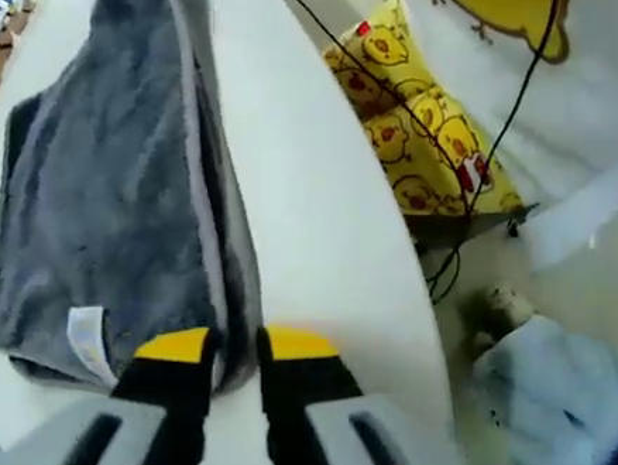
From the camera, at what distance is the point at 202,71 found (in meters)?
0.172

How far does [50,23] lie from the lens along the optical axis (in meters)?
0.435

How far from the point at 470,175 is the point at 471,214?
6.5 centimetres

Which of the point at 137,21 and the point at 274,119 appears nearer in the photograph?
the point at 274,119

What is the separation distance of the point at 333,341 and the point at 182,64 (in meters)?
0.180

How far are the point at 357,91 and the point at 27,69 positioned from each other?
0.801m

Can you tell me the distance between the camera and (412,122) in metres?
0.364

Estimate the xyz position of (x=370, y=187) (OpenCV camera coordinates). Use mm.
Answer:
(28, -19, 131)

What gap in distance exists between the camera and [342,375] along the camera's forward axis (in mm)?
84

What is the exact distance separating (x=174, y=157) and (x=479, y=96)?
1.133 ft

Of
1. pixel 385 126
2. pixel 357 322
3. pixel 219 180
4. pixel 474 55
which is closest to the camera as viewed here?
pixel 357 322

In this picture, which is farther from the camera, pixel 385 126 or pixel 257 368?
pixel 385 126

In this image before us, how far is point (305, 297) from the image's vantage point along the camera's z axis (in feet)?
0.437

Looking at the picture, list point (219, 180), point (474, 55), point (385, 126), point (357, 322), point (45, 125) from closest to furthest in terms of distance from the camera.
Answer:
point (357, 322)
point (219, 180)
point (45, 125)
point (474, 55)
point (385, 126)

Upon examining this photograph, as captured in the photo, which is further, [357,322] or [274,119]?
[274,119]

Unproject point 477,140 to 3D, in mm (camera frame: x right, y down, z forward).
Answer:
(220, -104, 321)

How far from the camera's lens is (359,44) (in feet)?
1.302

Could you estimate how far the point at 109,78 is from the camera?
188mm

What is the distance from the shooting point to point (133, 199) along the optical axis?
0.160m

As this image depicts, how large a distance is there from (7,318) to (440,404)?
376 mm

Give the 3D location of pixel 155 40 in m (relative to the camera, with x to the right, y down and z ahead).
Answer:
(-0.114, -0.149, 0.173)

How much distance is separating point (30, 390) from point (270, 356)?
38.4 cm

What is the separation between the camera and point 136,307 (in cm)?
15.0
